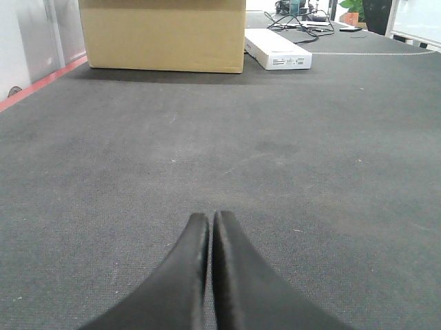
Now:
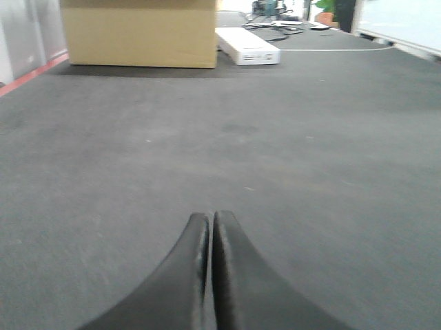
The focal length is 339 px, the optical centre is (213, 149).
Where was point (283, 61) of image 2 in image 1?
[315, 66]
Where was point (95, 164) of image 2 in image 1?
[113, 190]
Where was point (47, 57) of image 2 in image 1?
[66, 59]
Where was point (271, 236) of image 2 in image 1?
[331, 302]
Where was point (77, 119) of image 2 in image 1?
[95, 131]
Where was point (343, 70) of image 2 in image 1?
[384, 77]
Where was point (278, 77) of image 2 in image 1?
[312, 84]
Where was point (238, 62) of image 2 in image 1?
[266, 67]
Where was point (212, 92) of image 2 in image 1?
[241, 101]
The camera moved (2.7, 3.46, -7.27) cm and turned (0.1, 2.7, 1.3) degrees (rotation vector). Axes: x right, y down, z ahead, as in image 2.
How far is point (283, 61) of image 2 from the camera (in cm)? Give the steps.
Same point in image 1: (315, 66)
Lens distortion: small
With the camera's turn undone = (315, 66) rotated by (-0.1, -2.7, -1.3) degrees = (296, 66)
Disparity in x = 296 - 283 = 13 px
Pixels from centre = 296 - 213 = 83 px
Depth = (focal length * move right - pixels from centre * move ahead) / disparity = (339 * 2.7 - 83 * (-7.27)) / 13 = (915.3 - (-603.41)) / 13 = 1518.71 / 13 = 116.8 cm
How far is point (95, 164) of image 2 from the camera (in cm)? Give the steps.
Same point in image 1: (113, 190)
Lens distortion: small
With the camera's turn undone = (113, 190) rotated by (-0.1, -2.7, -1.3) degrees = (96, 194)
Disparity in y = 194 - 164 = 30 px
Pixels from centre = 194 - 149 = 45 px
Depth = (focal length * move down - pixels from centre * move ahead) / disparity = (339 * 3.46 - 45 * (-7.27)) / 30 = (1172.94 - (-327.15)) / 30 = 1500.09 / 30 = 50.0 cm
